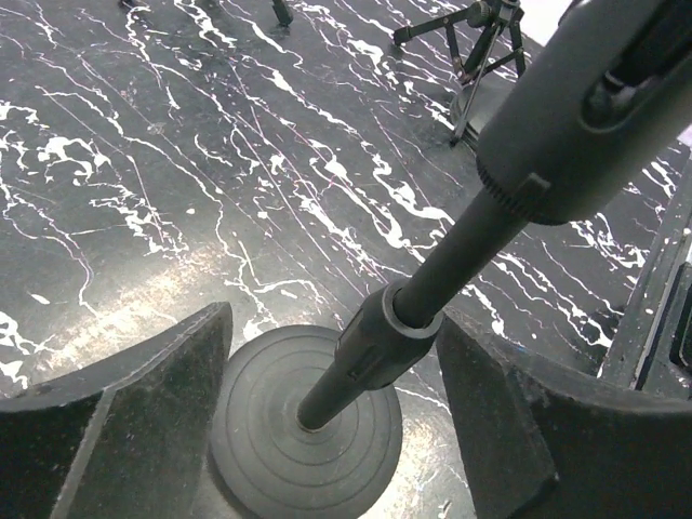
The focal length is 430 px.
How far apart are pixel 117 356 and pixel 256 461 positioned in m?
0.141

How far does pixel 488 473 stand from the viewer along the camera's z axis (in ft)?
0.328

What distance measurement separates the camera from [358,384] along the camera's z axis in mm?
145

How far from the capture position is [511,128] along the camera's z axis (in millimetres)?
65

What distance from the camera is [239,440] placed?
0.213 meters

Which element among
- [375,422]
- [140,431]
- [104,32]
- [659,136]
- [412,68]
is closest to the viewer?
[659,136]

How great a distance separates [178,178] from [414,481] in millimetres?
249

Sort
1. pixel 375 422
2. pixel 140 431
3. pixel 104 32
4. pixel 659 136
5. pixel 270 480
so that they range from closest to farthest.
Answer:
pixel 659 136 < pixel 140 431 < pixel 270 480 < pixel 375 422 < pixel 104 32

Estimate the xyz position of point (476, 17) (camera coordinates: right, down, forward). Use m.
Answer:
(0.126, -0.223, 0.381)

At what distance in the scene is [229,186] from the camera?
309mm

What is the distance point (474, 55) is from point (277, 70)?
7.67 inches

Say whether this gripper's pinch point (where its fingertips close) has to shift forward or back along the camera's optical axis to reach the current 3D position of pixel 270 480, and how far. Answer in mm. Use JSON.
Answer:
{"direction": "forward", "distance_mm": 59}

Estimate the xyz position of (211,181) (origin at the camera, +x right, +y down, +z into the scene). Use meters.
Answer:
(-0.092, -0.060, 0.308)

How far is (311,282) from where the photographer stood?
0.938ft

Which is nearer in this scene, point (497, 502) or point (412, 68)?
point (497, 502)

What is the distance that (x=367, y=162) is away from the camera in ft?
1.184

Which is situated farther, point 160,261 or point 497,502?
point 160,261

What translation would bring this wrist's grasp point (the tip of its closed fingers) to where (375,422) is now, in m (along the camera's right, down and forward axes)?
(0.023, 0.071, 0.088)

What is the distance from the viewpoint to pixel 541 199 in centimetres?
6.7

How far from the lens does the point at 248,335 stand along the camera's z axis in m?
0.256

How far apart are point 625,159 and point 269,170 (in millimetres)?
291

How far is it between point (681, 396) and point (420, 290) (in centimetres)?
34.4

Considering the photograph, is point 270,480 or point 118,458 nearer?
point 118,458

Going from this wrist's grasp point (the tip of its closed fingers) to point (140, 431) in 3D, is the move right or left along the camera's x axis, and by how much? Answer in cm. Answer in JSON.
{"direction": "left", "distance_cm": 3.5}

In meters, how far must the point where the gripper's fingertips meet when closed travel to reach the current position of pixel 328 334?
0.115

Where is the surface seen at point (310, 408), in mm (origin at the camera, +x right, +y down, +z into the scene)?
(-13, 69, 201)

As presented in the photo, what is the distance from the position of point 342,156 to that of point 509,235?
28.9 cm
